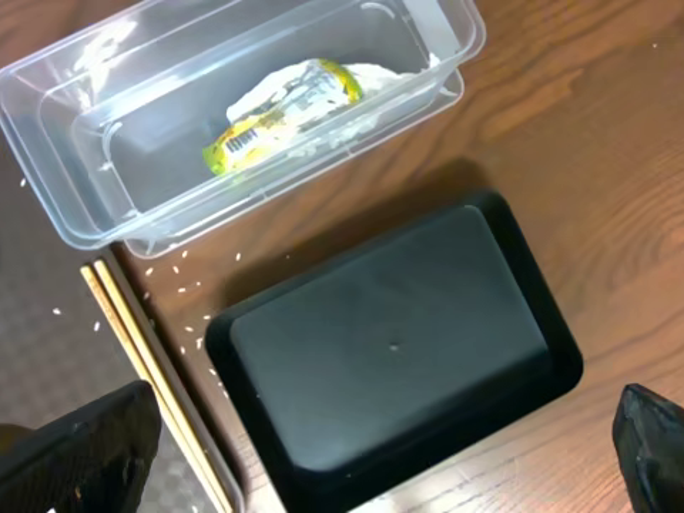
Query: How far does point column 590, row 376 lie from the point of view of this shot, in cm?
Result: Roughly 40 cm.
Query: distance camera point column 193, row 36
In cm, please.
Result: Roughly 37 cm.
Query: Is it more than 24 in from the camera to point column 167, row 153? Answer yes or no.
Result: No.
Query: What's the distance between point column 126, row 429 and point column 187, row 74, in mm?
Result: Roughly 384 mm.
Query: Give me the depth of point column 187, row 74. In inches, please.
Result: Roughly 16 in.
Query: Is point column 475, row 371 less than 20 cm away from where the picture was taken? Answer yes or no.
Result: No.
